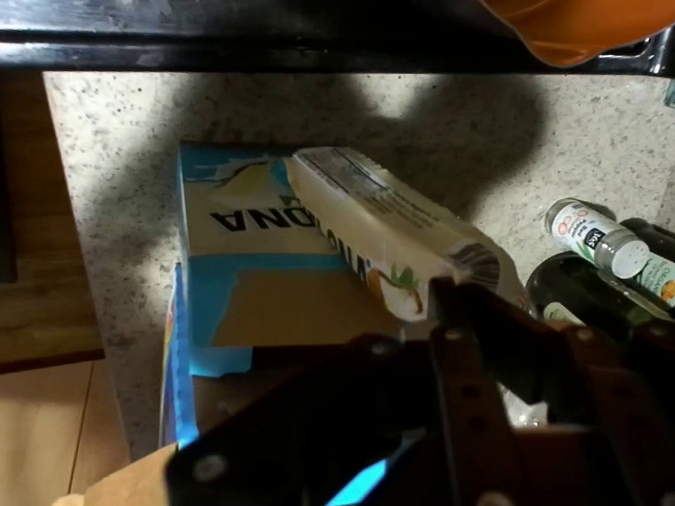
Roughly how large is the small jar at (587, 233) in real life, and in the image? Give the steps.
Actual size: about 10.8 cm
Opposite edges: (548, 210), (643, 266)
Size in pixels = sqrt((643 - 548)^2 + (266 - 210)^2) = 110 px
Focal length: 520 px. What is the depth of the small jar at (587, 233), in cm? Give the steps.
Distance = focal length * actual size / size in pixels = 520 * 10.8 / 110 = 51.1 cm
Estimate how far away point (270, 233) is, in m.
0.260
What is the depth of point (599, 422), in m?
0.089
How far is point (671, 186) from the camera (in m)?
0.592
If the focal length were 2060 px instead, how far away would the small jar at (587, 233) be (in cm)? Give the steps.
Distance = focal length * actual size / size in pixels = 2060 * 10.8 / 110 = 202.3 cm
